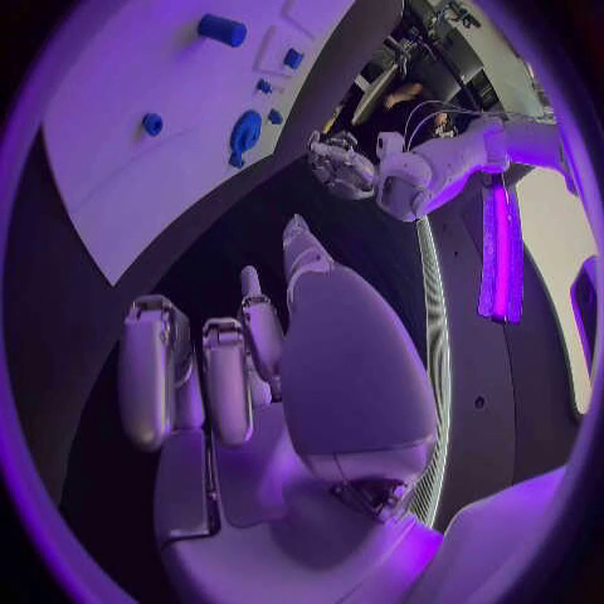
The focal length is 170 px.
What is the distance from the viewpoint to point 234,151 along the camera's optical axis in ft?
0.704

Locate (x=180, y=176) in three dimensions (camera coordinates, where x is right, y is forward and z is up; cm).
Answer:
(-14.6, 16.1, 12.5)

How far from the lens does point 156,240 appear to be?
0.641 ft

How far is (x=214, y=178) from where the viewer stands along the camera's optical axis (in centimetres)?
23.1

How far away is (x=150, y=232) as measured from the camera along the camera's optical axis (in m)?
0.164

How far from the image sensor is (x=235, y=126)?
0.183 m

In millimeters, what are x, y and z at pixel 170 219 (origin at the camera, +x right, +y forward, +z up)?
(-181, 192, 94)

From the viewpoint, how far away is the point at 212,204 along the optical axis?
0.292m

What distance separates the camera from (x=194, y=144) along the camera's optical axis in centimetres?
14.5

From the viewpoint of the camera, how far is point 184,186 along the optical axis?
17.9 centimetres

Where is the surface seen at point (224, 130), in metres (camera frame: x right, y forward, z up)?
(-0.098, 0.173, 0.186)

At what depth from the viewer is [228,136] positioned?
189mm
